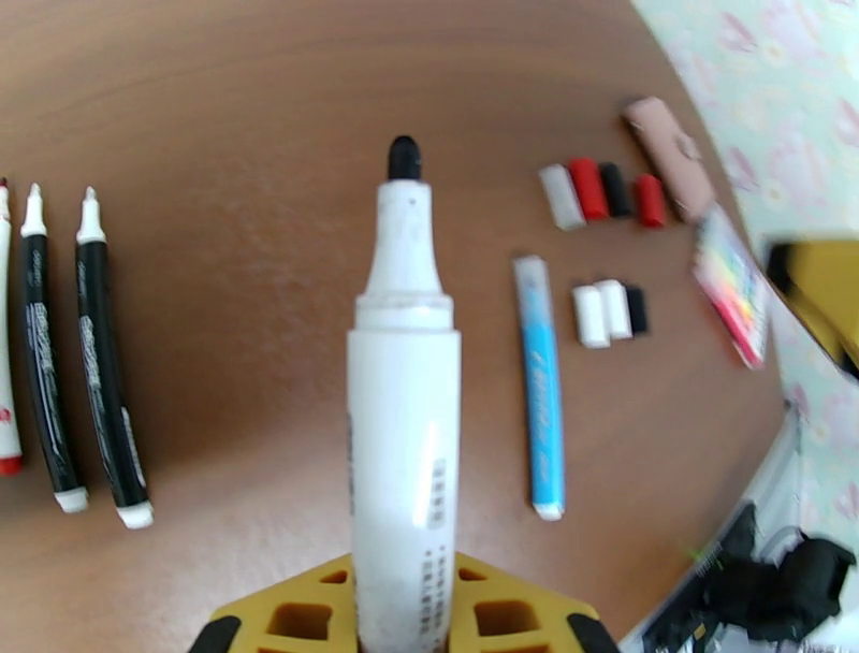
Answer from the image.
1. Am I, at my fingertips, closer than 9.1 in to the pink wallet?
No.
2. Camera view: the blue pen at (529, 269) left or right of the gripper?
Right.
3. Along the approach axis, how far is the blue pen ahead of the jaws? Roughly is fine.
~6 in.
